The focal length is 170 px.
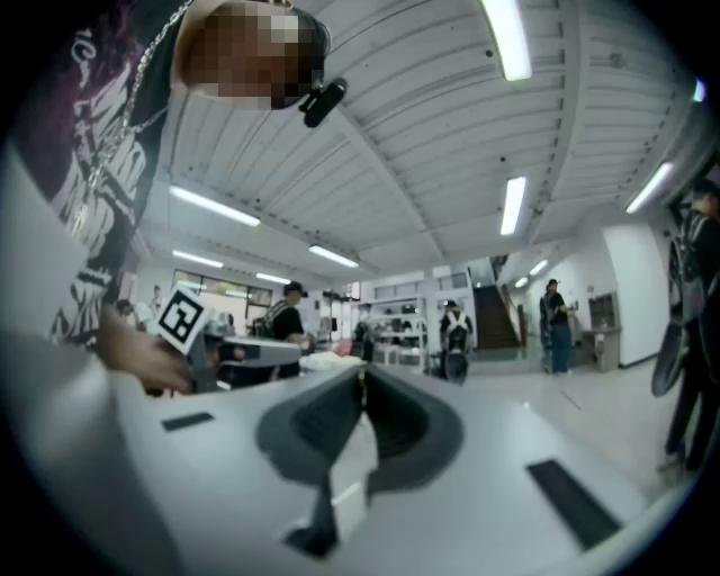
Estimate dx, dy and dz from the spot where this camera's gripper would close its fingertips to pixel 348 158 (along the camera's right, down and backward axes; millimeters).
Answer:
(-189, -1403, -1476)

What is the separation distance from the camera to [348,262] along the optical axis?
3.621 meters

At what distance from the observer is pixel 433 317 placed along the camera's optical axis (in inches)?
151.14

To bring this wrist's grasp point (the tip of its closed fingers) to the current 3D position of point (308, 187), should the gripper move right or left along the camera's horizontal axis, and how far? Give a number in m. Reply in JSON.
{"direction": "left", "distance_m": 0.740}

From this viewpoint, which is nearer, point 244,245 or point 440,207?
point 440,207

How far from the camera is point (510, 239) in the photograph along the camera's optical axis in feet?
10.069

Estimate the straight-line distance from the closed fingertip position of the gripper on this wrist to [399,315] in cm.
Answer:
386.4

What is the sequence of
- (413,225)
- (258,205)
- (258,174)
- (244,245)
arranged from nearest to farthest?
(258,174), (258,205), (413,225), (244,245)

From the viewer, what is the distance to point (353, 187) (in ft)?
6.612

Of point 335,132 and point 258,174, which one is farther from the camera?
point 258,174

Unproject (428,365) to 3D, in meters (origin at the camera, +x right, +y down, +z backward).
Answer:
(1.392, 1.855, -3.483)

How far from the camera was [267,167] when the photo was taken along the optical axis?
157.4 centimetres

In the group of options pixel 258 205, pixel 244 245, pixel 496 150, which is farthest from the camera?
pixel 244 245

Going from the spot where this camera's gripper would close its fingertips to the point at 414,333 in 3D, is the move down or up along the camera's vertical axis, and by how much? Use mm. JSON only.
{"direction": "down", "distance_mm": 1053}

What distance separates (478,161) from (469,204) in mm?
819

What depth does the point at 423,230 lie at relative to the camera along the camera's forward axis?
2615 millimetres

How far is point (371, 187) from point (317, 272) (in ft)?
12.775

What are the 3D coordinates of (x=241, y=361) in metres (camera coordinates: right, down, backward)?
(-0.169, 0.106, -0.186)

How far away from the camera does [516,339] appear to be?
14.003ft

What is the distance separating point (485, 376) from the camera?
9.285 feet

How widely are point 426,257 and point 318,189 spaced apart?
3183 millimetres

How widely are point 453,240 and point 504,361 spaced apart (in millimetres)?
2833

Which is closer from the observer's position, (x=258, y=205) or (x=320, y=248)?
(x=258, y=205)

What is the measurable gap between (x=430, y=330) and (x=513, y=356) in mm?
2131

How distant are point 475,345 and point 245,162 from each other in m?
6.912

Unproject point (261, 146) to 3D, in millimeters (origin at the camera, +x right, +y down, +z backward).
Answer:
(-1083, -1410, -1303)

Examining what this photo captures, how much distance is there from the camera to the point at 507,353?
10.927 ft
